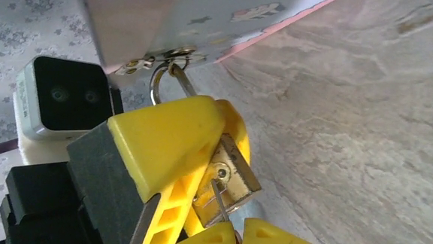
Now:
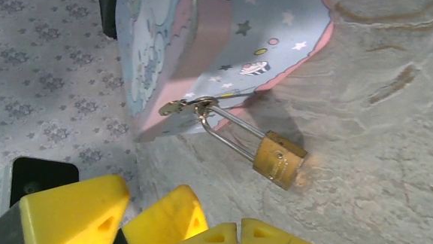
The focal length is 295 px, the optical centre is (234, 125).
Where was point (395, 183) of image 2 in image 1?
[424, 156]
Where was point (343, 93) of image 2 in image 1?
[357, 15]
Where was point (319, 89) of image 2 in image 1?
[321, 7]
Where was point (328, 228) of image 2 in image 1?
[331, 191]
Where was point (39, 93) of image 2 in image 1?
[29, 17]
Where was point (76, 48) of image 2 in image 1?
out of view
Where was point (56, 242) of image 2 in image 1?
moved
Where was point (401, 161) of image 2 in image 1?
out of view
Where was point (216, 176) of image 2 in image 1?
hidden
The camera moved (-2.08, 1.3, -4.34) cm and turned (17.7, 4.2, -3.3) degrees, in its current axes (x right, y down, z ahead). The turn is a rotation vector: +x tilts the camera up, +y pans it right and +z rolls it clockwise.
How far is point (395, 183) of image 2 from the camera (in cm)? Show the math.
In image 1: (424, 156)
Lens distortion: small
Corrected for the turn = (424, 156) rotated by (-17.7, -4.2, 3.3) degrees = (405, 262)
Disparity in y = 262 − 183 = 79 px
Pixels from centre = 262 − 125 = 137 px
Depth = (focal length × move down − pixels from centre × move ahead) ÷ disparity = (295 × 1.3 − 137 × (-4.34)) ÷ 79 = (383.5 − (-594.58)) ÷ 79 = 978.08 ÷ 79 = 12.4 cm
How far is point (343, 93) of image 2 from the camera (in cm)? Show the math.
In image 1: (357, 15)
Lens distortion: small
Corrected for the turn = (357, 15) rotated by (-17.7, -4.2, 3.3) degrees = (329, 118)
Disparity in y = 118 − 93 = 25 px
Pixels from centre = 118 − 125 = -7 px
Depth = (focal length × move down − pixels from centre × move ahead) ÷ disparity = (295 × 1.3 − (-7) × (-4.34)) ÷ 25 = (383.5 − 30.38) ÷ 25 = 353.12 ÷ 25 = 14.1 cm
